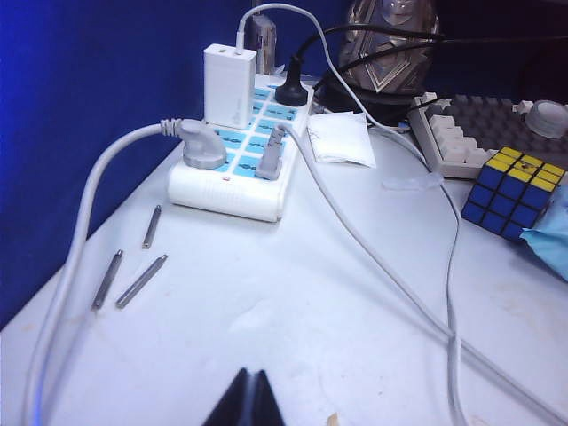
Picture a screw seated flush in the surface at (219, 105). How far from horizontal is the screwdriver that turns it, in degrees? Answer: 0
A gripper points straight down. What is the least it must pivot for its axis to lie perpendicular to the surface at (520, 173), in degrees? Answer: 4
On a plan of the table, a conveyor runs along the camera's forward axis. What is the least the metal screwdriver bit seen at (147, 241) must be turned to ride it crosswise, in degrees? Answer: 88
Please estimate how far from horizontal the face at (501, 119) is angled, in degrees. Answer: 11
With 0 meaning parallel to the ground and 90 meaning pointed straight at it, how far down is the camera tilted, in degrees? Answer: 38
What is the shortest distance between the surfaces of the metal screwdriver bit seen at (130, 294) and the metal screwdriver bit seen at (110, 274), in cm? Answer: 0.8
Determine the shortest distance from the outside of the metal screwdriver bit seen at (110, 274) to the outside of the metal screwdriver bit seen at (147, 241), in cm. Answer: 1.4
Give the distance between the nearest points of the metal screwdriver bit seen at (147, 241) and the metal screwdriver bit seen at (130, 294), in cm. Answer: 1.6
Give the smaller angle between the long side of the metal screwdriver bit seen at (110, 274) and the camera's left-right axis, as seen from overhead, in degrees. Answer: 90
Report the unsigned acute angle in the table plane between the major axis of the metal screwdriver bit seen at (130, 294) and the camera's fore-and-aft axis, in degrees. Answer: 17
